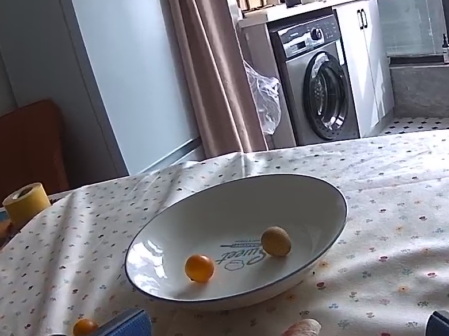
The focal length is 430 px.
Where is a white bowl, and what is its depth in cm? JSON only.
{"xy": [159, 244], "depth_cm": 42.0}
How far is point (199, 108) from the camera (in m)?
1.381
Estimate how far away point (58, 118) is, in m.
1.169
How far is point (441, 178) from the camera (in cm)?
45.8
